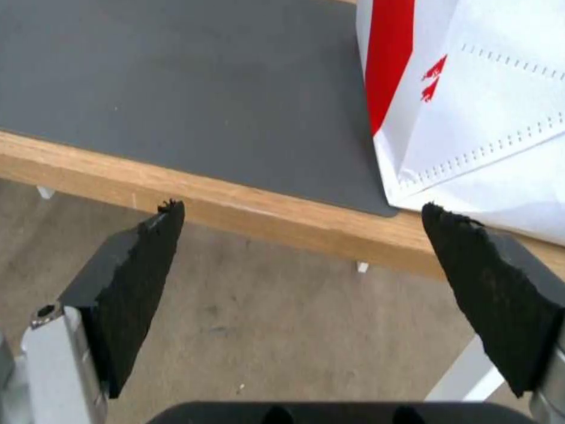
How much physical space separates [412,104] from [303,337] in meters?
0.924

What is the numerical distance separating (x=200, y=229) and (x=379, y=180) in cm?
105.1

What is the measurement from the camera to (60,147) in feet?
0.751

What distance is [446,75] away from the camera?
18.7 centimetres

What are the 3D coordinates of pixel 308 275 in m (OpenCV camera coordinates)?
(0.105, 0.195, 1.189)

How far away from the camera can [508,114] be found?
18.9 cm

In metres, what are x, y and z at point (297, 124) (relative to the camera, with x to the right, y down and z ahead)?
(0.015, -0.066, 0.294)

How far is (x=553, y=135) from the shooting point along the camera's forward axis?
7.52 inches

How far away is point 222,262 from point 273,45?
0.856m

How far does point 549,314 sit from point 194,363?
38.69 inches

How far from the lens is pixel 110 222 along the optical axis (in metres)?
1.174

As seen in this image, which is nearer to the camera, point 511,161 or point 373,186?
point 511,161

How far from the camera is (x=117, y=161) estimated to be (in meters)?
0.230

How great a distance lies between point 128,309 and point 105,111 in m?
0.230

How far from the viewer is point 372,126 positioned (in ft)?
0.826

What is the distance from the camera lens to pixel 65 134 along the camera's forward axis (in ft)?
0.778

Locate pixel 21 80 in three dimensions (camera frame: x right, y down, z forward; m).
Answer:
(-0.244, -0.092, 0.270)

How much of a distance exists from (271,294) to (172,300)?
1.171 ft

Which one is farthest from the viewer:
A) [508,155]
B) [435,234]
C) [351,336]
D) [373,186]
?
[351,336]

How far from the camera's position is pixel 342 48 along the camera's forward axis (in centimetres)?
40.2

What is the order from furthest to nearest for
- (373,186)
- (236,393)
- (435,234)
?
(236,393) → (373,186) → (435,234)

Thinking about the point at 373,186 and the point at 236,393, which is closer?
the point at 373,186

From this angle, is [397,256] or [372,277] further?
[372,277]
